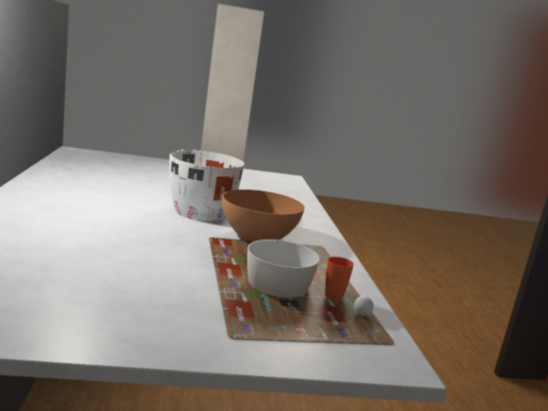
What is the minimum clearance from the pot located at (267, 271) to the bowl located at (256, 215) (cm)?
About 11.6 centimetres.
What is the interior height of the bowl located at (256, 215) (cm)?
About 9.6 centimetres.
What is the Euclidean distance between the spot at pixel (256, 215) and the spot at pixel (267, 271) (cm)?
About 26.4 centimetres.
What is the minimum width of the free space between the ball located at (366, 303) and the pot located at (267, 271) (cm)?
About 10.3 centimetres.
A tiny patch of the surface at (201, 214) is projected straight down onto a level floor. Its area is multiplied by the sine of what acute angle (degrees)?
About 18°.
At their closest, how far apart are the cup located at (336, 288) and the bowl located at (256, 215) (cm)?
About 23.1 centimetres.
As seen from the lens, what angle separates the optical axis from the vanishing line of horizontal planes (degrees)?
About 16°.
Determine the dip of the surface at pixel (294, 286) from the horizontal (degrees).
About 79°.
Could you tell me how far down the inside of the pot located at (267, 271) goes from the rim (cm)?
About 6.6 centimetres.
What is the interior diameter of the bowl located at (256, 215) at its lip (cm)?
About 21.7 centimetres.
